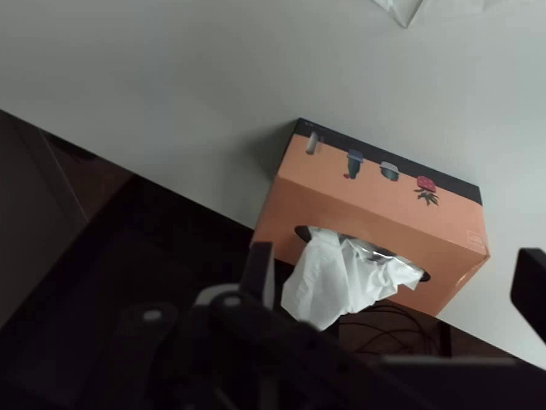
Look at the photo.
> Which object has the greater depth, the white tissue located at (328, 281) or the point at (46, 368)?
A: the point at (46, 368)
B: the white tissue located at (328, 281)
A: the point at (46, 368)
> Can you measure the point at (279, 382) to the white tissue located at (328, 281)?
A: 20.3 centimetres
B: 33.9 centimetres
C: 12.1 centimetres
B: 33.9 centimetres
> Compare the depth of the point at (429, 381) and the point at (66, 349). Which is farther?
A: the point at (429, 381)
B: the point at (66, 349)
B: the point at (66, 349)
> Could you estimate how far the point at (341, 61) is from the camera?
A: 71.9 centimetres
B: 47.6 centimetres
B: 47.6 centimetres
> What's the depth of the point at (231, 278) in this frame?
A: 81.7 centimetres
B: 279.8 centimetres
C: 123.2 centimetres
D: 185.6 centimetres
A: 81.7 centimetres
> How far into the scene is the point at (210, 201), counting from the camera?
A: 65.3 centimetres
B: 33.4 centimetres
A: 65.3 centimetres
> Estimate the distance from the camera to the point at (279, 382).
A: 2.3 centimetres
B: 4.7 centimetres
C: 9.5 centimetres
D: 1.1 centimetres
C: 9.5 centimetres
